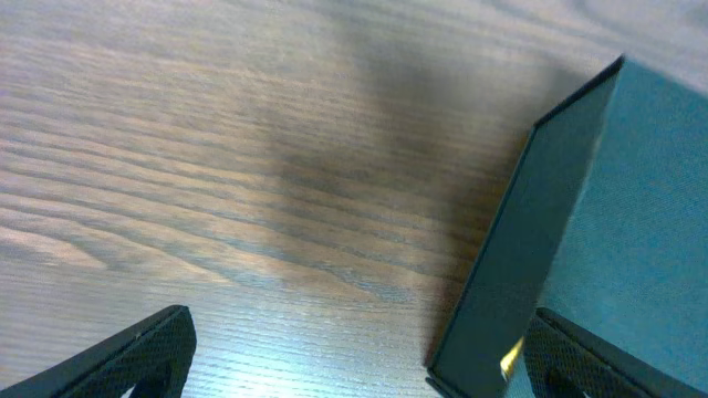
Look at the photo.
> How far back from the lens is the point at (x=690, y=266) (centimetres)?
Approximately 14 cm.
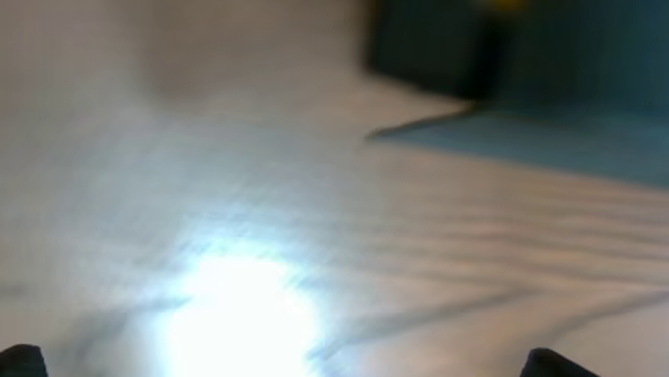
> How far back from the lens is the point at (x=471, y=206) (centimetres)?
Approximately 22 cm.
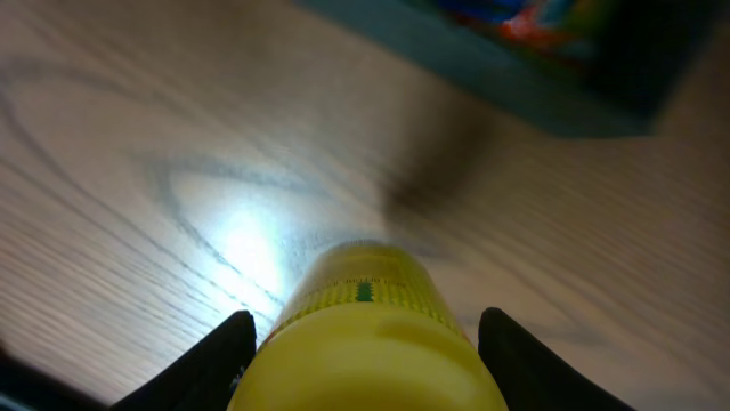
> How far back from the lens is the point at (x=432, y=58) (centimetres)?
Approximately 20 cm.
